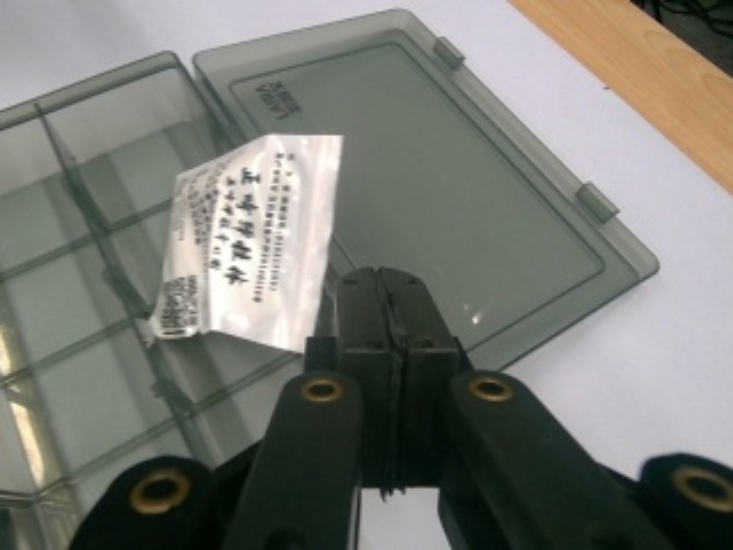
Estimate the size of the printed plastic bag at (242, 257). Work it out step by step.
Real span ≈ 7.3 cm
Edge pixels: (231, 334), (261, 139)
Span in pixels = sqrt((261 - 231)^2 + (334 - 139)^2) = 197 px
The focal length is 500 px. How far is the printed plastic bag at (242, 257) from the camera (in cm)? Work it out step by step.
Distance = focal length * real span / span in pixels = 500 * 7.3 / 197 = 18.5 cm
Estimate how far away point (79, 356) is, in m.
0.205
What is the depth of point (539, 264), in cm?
22.9
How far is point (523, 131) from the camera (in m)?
0.265
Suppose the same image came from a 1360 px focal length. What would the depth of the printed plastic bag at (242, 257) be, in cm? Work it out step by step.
Distance = focal length * real span / span in pixels = 1360 * 7.3 / 197 = 50.4 cm
